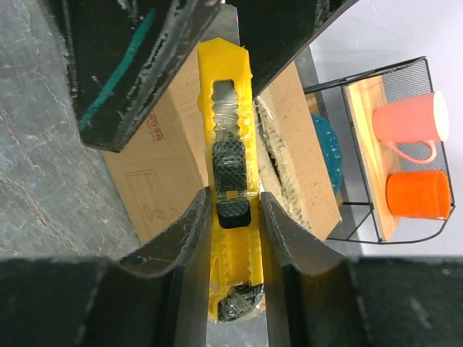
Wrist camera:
Q: Quick question, how long is the orange mug seen at (x=416, y=194)?
A) 57 mm
B) 237 mm
C) 484 mm
D) 116 mm
A: D)
